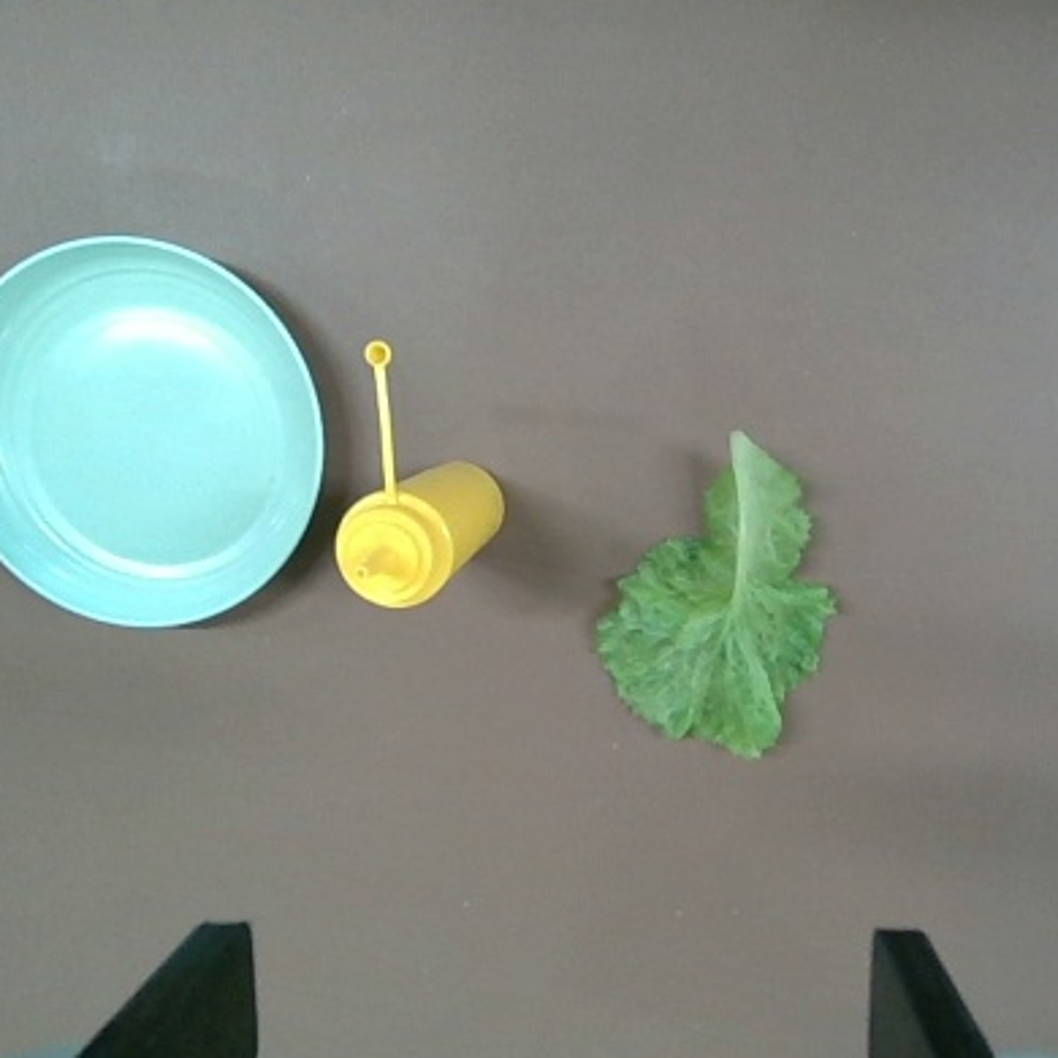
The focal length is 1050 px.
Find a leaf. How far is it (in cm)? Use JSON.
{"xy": [709, 636], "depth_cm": 54.8}
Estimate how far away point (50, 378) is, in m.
0.546
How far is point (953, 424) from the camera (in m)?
0.542
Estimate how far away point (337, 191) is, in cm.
53.2
